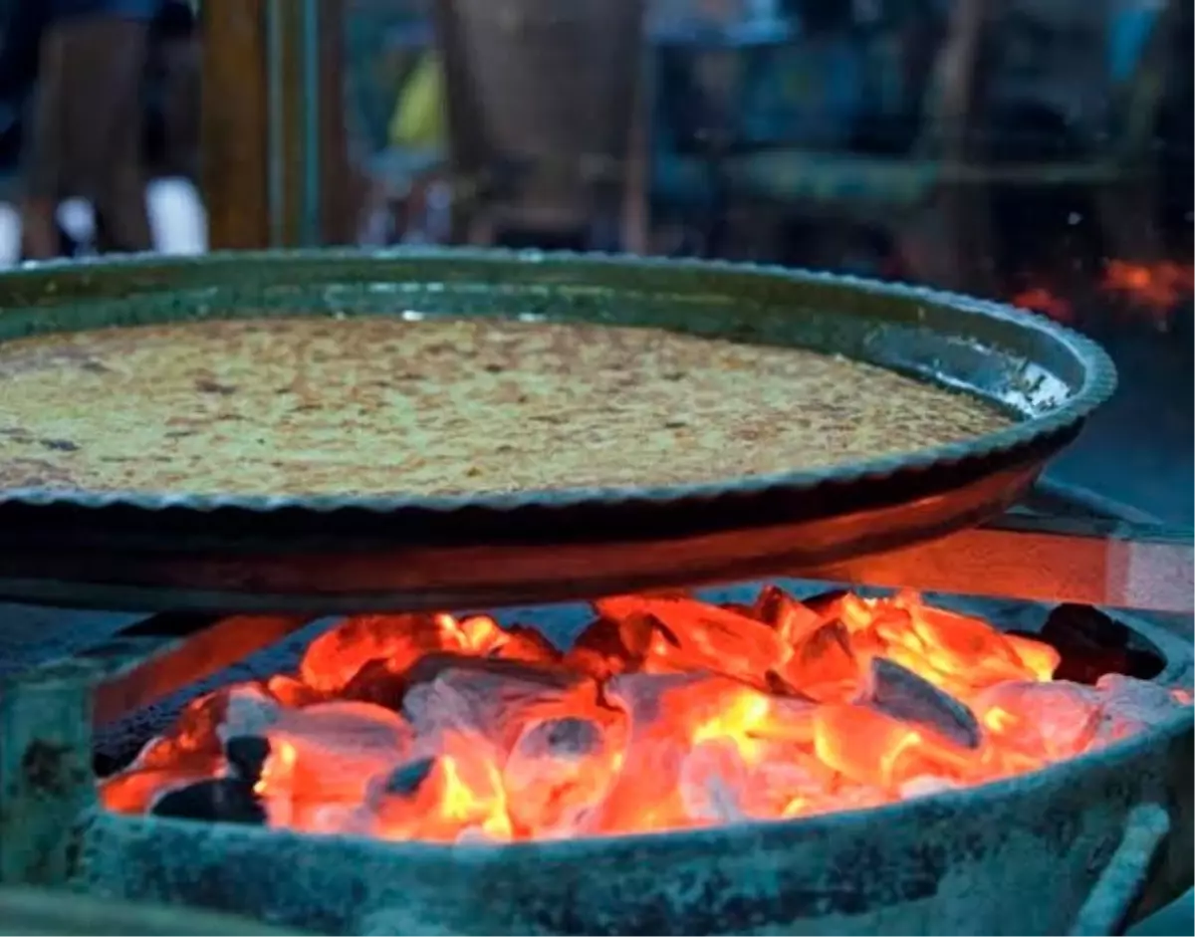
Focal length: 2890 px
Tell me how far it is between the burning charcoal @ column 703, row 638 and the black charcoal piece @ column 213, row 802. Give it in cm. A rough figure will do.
28
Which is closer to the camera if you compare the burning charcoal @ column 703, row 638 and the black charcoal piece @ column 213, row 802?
black charcoal piece
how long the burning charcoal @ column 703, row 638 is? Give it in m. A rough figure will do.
0.09
